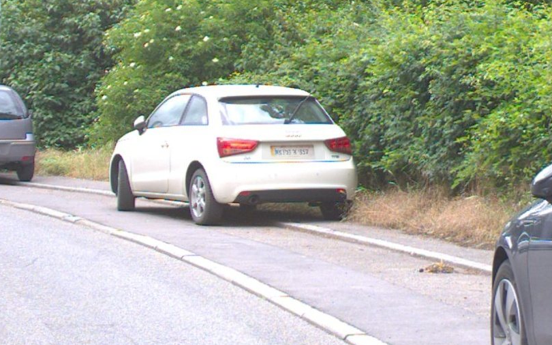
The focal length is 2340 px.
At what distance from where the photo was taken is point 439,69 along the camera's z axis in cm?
2280

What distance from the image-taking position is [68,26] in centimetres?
3854

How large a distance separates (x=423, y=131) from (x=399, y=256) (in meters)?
3.81

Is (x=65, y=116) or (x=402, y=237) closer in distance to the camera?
(x=402, y=237)

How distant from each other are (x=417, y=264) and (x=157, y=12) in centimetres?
1734

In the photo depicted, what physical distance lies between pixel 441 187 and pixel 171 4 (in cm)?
1283

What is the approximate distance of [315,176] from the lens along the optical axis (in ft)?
78.2

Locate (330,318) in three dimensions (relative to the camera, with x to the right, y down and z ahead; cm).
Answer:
(34, 90, 1464)

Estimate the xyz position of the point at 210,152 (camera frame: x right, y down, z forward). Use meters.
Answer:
(-0.67, -0.21, 24.22)

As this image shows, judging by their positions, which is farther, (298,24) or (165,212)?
(298,24)

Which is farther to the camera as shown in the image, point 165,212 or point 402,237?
point 165,212

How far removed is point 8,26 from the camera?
39390mm

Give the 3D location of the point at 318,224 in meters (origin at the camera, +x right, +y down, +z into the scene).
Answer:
(0.43, 0.52, 23.56)

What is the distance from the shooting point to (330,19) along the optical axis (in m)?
29.4

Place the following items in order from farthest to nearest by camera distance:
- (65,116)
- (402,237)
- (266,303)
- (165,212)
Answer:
1. (65,116)
2. (165,212)
3. (402,237)
4. (266,303)

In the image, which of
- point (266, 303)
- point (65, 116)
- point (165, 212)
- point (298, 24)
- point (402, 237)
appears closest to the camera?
point (266, 303)

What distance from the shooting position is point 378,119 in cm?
2497

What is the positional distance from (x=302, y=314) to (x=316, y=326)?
0.73 metres

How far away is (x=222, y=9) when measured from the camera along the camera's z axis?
1384 inches

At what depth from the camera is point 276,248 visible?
20.5 m

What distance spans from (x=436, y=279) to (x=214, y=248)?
11.8ft

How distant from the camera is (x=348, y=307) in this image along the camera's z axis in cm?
1529

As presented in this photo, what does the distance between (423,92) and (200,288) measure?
657 centimetres
